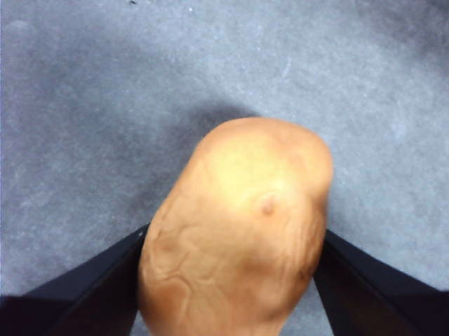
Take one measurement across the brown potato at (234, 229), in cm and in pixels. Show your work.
Actual size ≈ 5.5 cm
Edge pixels: (152, 219), (322, 240)
Size in the image = √((322 − 152)² + (240 − 219)²) = 171 px
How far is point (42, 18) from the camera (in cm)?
16.3
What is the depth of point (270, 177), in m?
0.09
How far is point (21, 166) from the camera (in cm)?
15.7
